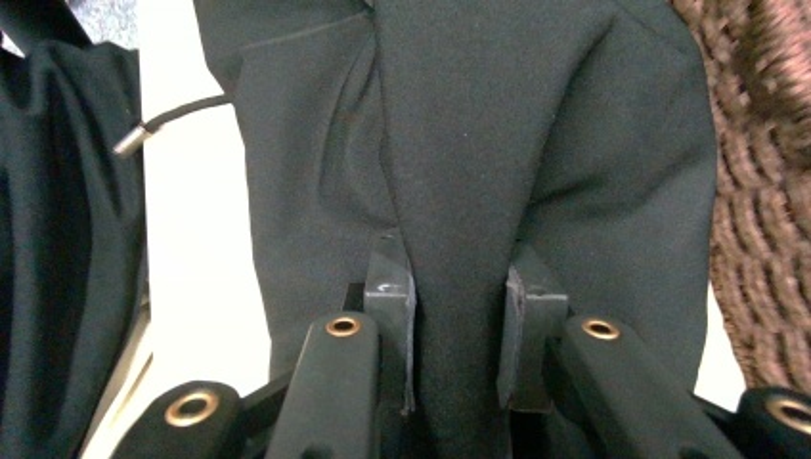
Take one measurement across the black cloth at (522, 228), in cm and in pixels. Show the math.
True span ≈ 14.1 cm
Endpoints: (253, 228), (708, 228)
Apparent span = 708 - 253 = 455 px
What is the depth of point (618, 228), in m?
0.104
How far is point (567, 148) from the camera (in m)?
0.103
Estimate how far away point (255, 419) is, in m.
0.065
